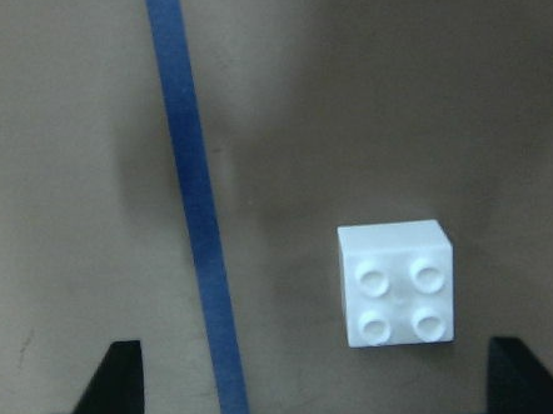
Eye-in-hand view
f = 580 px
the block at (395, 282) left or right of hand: right
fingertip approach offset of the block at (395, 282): 0.8 centimetres
